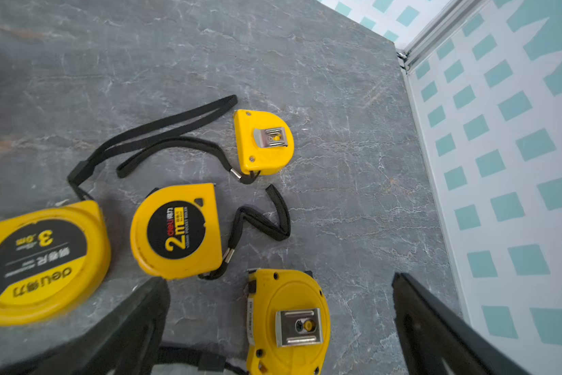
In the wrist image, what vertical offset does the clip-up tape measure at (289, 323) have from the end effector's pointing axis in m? down by 0.068m
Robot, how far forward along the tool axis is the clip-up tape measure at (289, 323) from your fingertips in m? 0.030m
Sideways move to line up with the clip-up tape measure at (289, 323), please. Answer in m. right by 0.006m
